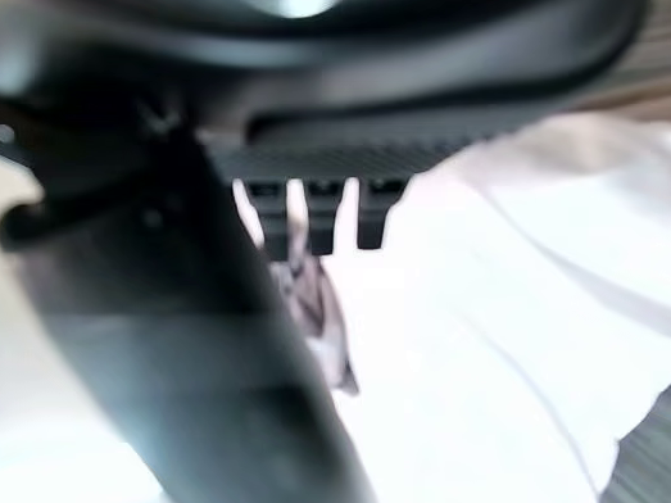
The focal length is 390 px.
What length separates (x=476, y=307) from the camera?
0.380m

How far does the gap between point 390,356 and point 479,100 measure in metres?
0.399

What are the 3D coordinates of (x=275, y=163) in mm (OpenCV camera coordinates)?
(-13, -19, 85)

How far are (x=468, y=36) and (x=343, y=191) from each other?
85 millimetres

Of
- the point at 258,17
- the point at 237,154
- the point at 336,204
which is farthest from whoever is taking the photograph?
the point at 336,204

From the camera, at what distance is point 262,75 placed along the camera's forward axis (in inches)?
2.41

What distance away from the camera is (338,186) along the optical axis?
0.465 feet

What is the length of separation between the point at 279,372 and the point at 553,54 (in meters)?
0.075

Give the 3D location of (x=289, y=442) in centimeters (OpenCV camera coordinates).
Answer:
(-0.9, 3.6, 7.2)

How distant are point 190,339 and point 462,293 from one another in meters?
0.349

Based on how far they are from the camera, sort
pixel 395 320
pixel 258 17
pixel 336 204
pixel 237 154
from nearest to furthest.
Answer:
1. pixel 258 17
2. pixel 237 154
3. pixel 336 204
4. pixel 395 320

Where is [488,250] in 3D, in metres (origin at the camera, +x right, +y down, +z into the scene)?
(0.141, 0.000, 0.362)

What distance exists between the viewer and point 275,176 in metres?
0.091

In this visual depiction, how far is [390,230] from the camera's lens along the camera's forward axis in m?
0.394

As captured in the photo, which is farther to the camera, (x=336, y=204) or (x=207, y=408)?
(x=336, y=204)

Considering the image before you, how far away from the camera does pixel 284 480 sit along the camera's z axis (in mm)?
73

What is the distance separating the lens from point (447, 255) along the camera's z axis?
0.372 meters

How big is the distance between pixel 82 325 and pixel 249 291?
0.085 ft

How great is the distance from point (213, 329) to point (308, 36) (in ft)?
0.159

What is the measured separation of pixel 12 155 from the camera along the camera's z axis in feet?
0.181

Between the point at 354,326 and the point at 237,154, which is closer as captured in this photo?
the point at 237,154

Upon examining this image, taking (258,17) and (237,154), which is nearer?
(258,17)

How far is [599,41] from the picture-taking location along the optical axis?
0.070 metres
